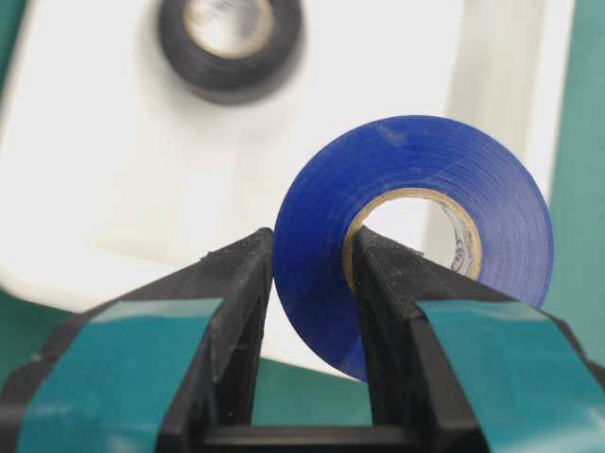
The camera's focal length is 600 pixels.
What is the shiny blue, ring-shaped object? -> A roll of blue tape
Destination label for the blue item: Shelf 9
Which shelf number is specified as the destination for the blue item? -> The blue item should go to shelf 9.
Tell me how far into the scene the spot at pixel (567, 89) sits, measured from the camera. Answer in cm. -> 27.9
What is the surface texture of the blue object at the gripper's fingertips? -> Smooth and glossy
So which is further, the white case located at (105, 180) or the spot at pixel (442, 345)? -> white case located at (105, 180)
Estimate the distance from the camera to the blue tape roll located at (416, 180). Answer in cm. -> 14.6
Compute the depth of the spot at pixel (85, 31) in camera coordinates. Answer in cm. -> 27.8
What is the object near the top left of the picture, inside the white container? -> A roll of black tape
